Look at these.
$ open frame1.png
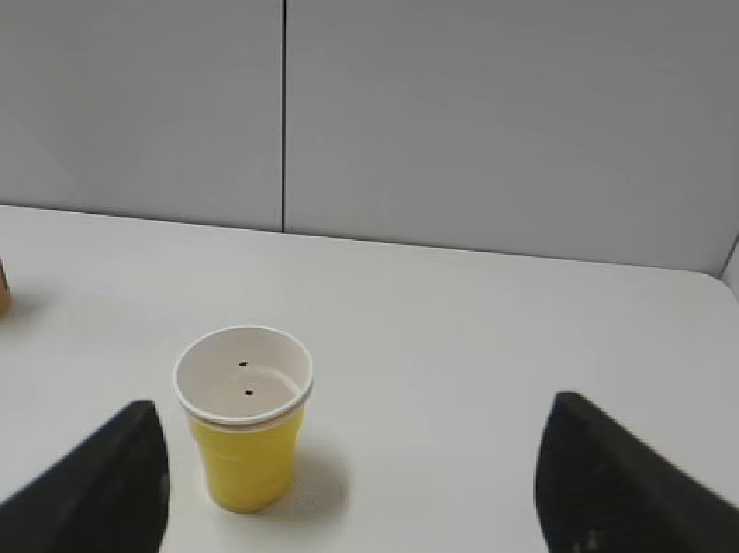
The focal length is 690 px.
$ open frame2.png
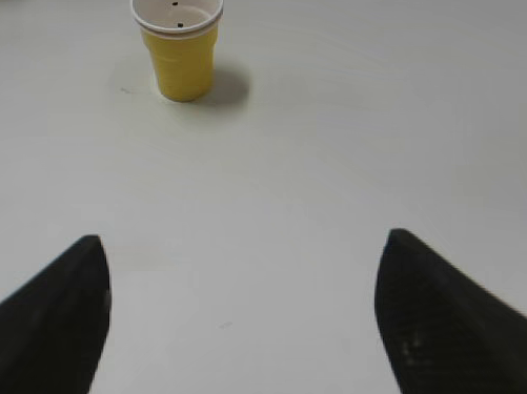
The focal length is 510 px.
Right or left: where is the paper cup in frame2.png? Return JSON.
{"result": "left"}
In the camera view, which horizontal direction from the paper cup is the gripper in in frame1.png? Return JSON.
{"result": "right"}
